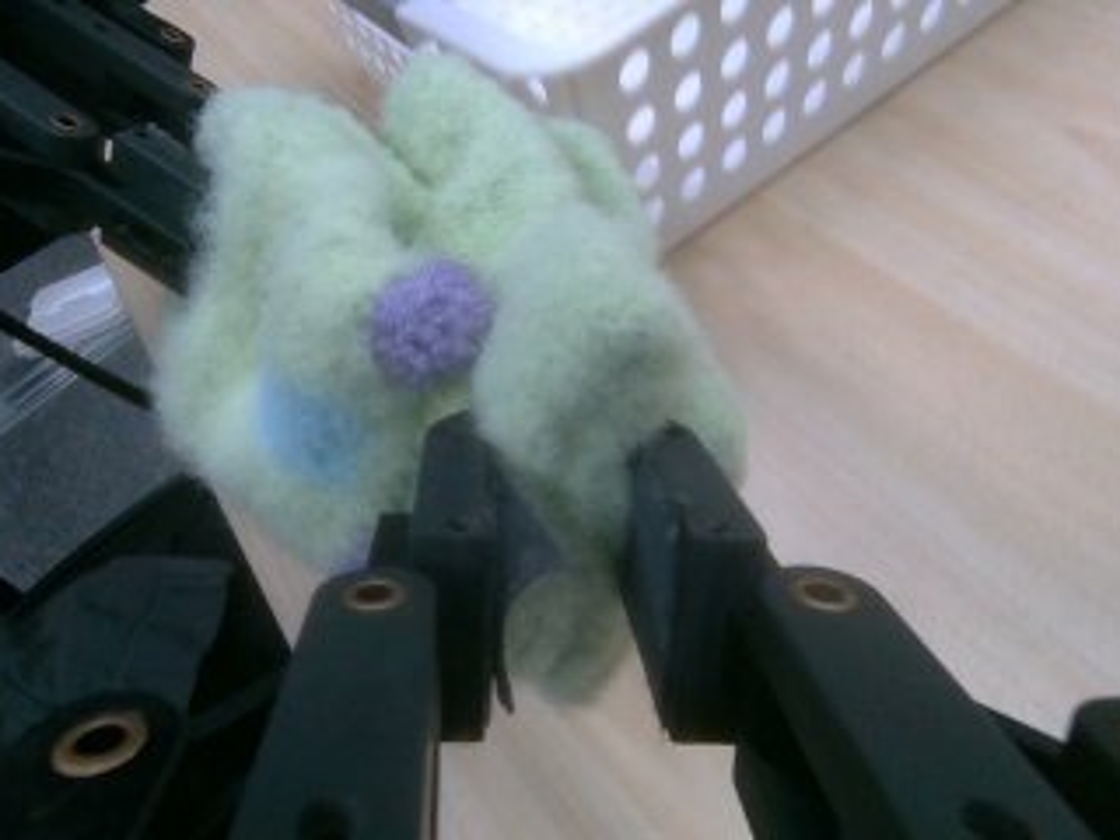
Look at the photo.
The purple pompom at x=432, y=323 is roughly 17mm across.
